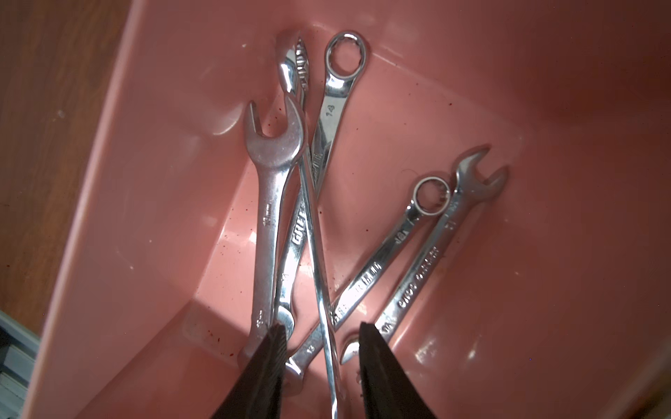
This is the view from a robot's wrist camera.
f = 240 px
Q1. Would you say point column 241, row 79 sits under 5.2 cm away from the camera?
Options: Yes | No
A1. No

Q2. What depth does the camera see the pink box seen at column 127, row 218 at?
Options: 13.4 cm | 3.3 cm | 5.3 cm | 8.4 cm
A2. 8.4 cm

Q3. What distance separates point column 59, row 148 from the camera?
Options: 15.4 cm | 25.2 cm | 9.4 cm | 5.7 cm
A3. 15.4 cm

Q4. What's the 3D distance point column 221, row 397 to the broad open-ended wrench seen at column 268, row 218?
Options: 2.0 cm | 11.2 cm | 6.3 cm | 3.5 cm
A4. 11.2 cm

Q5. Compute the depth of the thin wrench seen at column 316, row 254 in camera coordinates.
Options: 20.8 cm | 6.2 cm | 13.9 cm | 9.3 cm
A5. 13.9 cm

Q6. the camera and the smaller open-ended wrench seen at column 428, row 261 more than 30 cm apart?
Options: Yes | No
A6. No

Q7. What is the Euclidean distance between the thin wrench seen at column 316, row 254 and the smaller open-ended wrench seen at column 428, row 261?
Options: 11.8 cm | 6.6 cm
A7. 6.6 cm

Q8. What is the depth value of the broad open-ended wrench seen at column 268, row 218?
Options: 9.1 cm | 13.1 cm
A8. 13.1 cm

